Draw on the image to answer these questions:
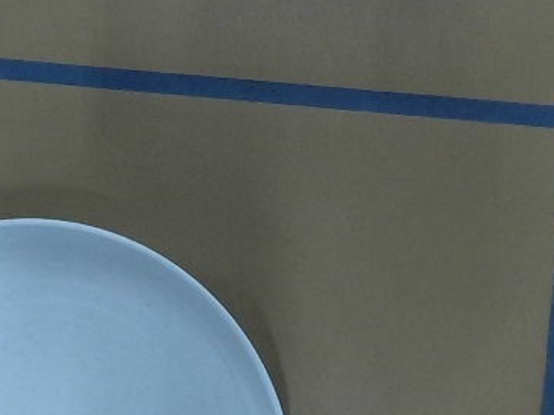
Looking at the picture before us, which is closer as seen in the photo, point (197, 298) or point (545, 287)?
point (197, 298)

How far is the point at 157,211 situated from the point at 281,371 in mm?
96

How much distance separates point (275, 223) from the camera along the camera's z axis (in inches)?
13.17

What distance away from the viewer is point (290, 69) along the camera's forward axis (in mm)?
332

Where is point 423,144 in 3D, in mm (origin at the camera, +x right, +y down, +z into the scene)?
(67, -30, 334)

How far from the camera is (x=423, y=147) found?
0.33 m

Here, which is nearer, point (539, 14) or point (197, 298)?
point (197, 298)

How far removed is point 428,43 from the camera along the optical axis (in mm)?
333

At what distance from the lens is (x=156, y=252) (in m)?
0.31

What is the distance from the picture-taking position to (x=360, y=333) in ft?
1.10

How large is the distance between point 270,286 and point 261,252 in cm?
1.6

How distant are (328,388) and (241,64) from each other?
6.20 inches

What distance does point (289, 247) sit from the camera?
1.099ft

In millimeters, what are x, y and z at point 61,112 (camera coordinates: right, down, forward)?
(-104, -46, 332)

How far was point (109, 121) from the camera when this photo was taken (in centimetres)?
33.2

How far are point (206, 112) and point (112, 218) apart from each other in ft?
0.23

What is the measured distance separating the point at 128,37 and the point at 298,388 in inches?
7.28

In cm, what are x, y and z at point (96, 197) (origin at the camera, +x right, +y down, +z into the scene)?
(-8.6, -0.5, 33.3)

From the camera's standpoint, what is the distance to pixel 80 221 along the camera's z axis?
1.093 feet

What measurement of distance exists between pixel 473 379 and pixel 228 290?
0.12 m

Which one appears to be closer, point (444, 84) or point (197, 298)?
point (197, 298)
